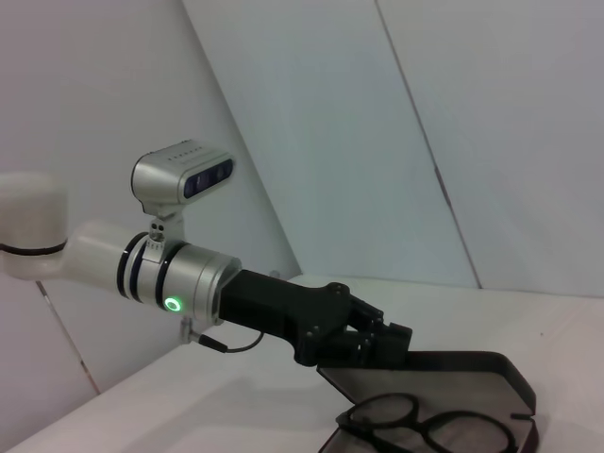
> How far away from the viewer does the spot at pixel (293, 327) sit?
17.4 inches.
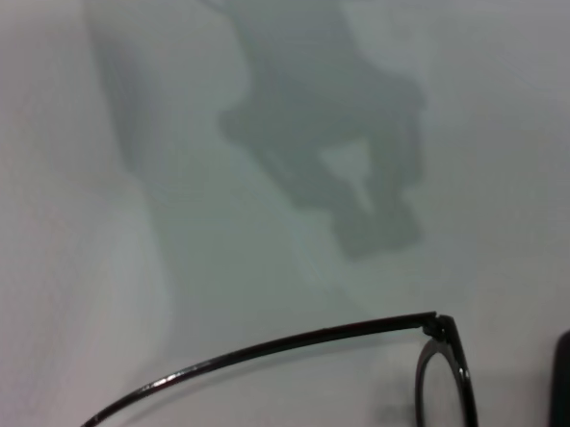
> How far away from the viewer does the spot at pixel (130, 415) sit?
8.3 inches.
